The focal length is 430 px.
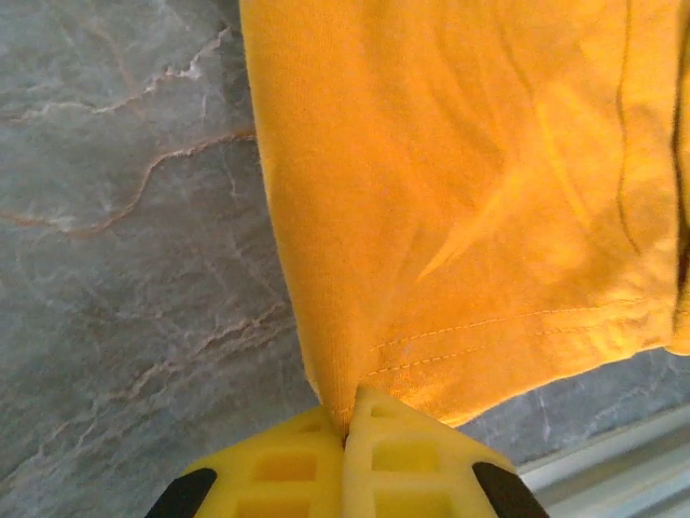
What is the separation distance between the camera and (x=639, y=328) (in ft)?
0.440

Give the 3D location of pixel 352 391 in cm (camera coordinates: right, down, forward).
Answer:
(0.2, 2.6, 8.5)

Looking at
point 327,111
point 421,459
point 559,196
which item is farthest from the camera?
point 559,196

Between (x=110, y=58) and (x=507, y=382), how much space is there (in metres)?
0.123

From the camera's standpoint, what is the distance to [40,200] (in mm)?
82

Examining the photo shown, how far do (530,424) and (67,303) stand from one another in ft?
0.456

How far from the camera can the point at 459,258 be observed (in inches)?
4.25

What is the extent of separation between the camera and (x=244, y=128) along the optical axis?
9.3 centimetres

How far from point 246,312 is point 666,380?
166 millimetres

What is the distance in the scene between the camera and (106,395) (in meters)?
0.092

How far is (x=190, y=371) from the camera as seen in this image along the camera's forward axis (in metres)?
0.098

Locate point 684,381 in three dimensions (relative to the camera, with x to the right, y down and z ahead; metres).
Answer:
(0.138, 0.048, 0.168)

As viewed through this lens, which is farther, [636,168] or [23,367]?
[636,168]

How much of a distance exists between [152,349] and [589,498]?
0.164 meters

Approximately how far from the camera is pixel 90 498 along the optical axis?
0.094 metres

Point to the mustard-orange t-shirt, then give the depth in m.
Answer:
[464, 195], 0.105 m

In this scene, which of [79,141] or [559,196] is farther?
[559,196]

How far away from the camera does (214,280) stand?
0.096 meters
